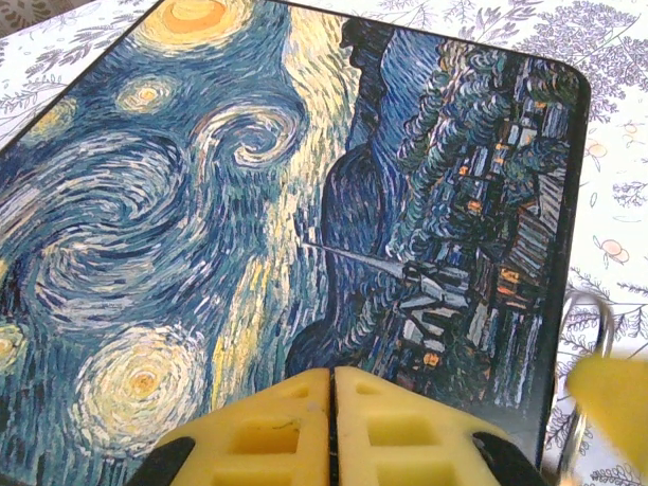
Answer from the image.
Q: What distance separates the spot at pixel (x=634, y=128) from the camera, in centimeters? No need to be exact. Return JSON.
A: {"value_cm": 24}
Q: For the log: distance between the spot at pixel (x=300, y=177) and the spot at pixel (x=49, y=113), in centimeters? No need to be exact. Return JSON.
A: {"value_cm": 9}
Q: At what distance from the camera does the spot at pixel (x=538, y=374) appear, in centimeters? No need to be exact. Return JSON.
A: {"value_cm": 9}
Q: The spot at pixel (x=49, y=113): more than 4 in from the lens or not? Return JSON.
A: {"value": true}
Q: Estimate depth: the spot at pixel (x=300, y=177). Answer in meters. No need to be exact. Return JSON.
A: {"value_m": 0.12}
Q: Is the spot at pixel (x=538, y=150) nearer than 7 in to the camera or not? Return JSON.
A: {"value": true}
